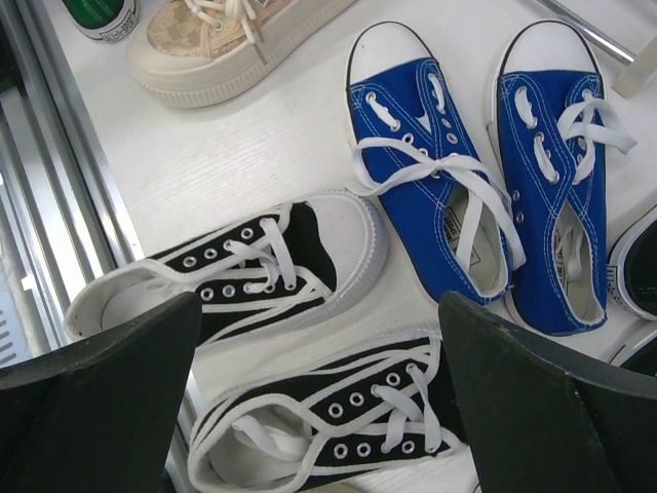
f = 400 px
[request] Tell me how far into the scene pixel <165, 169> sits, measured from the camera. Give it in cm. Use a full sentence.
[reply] Pixel <165, 169> appears at a camera distance of 37.9 cm.
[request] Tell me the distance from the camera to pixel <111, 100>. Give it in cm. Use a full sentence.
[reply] The depth at pixel <111, 100> is 40.1 cm.
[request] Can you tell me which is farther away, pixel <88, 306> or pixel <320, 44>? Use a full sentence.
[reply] Given pixel <88, 306> and pixel <320, 44>, the farther one from the lens is pixel <320, 44>.
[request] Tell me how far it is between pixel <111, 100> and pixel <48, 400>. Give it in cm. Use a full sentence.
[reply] The distance of pixel <111, 100> from pixel <48, 400> is about 41.3 cm.
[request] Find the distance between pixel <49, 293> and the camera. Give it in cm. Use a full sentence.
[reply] Looking through the camera, pixel <49, 293> is about 36.8 cm away.
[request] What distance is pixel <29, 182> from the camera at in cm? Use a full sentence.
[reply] From the lens, pixel <29, 182> is about 39.3 cm away.
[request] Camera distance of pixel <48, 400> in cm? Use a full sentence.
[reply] Looking through the camera, pixel <48, 400> is about 6.8 cm away.
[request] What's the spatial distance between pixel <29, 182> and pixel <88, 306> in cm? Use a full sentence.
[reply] The distance of pixel <29, 182> from pixel <88, 306> is about 19.9 cm.
